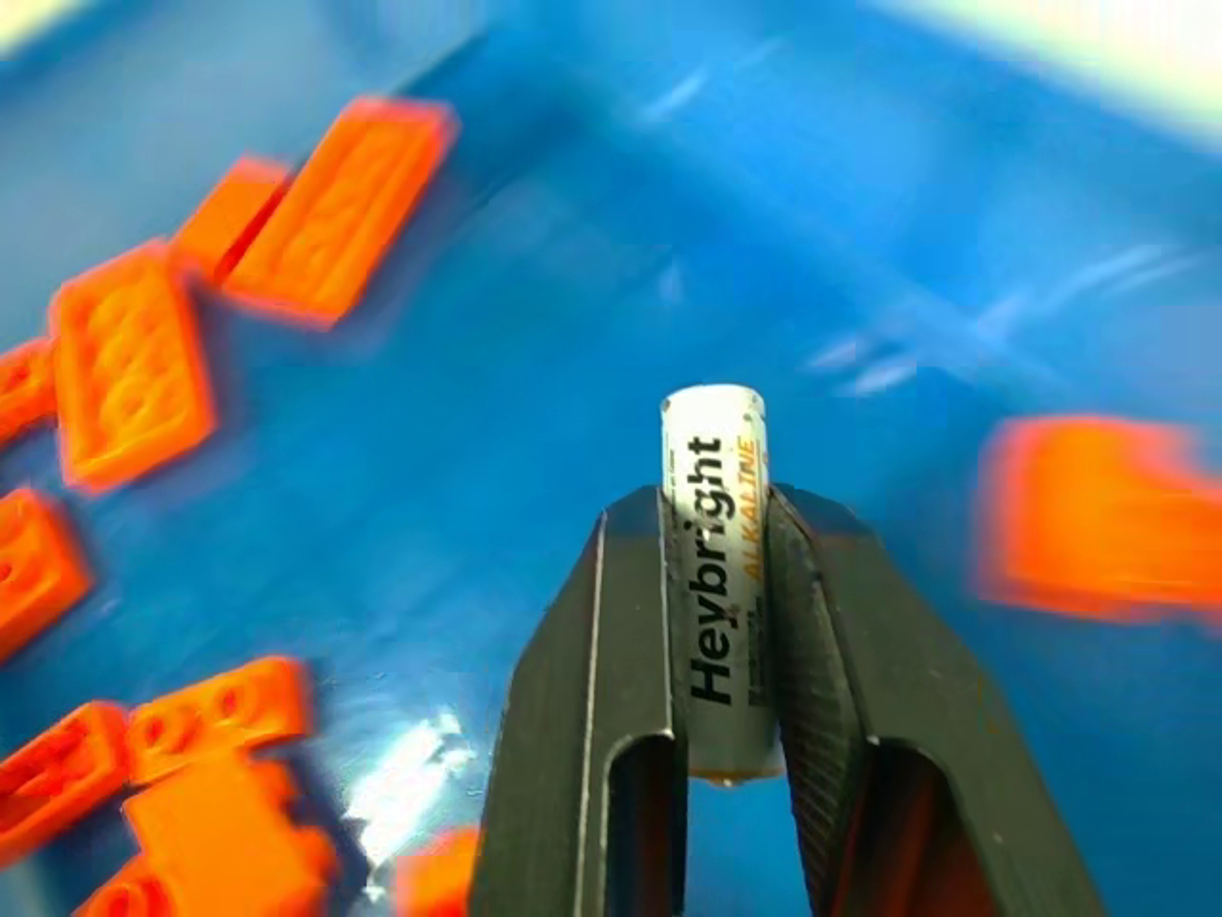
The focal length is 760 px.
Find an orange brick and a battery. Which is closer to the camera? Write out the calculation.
Orange brick: pixel (134, 392), depth: about 17.7 cm
Battery: pixel (715, 438), depth: about 9.5 cm
Depths: 9.5 < 17.7
Closer to the camera: battery
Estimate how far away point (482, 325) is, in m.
0.18
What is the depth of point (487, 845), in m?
0.05
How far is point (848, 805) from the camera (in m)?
0.06
